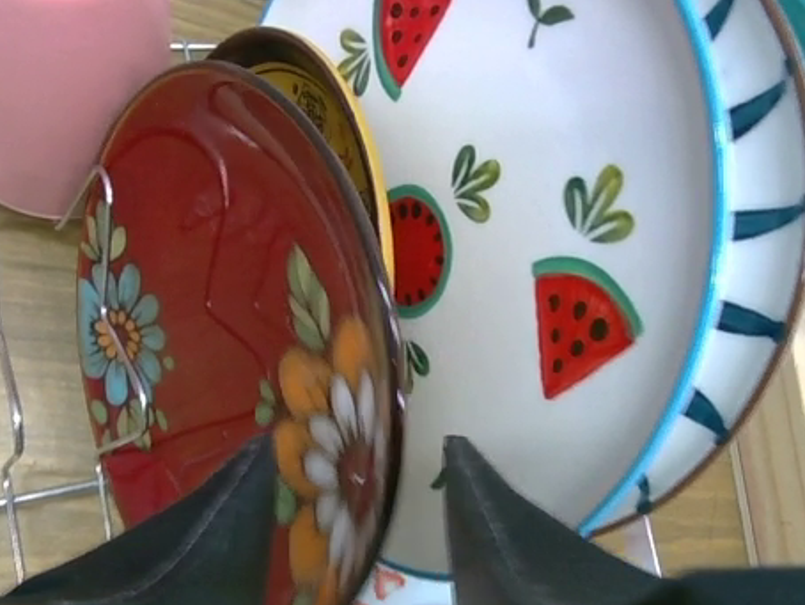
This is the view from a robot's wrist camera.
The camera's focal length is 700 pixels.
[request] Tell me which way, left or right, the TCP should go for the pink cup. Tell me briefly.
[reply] Going by the photo, left.
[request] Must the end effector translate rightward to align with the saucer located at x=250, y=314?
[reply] no
